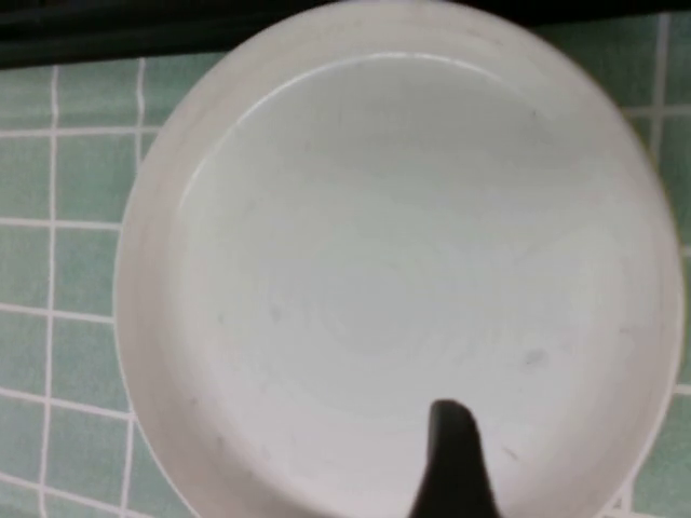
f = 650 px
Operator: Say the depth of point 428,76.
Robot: Roughly 240mm.
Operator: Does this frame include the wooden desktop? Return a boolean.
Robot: False
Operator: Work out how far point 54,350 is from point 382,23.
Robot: Roughly 227mm.
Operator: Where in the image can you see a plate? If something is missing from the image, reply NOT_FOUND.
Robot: 400,259
